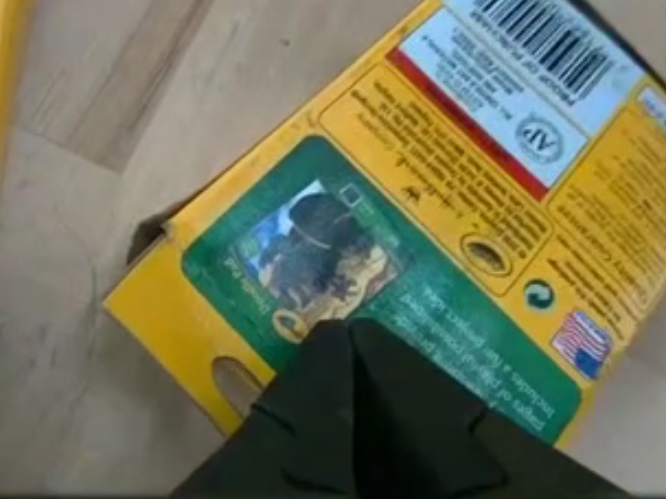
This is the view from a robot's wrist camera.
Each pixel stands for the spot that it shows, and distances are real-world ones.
### The spot at pixel (198, 211) to the spot at pixel (16, 285), how far?
2.9 cm

### So how far is the spot at pixel (500, 195) from the spot at pixel (509, 73)?
2.6 cm

### How far back from the lens is the spot at pixel (108, 425)?
10.1 cm

### in the picture how much farther away the spot at pixel (500, 195) is than the spot at pixel (117, 484)
2.5 cm

### Is the spot at pixel (198, 211) less than 20 cm away from where the picture was taken? Write 1 for yes and 0 for no.
1

### distance from camera to the spot at pixel (476, 381)?
11.3 cm

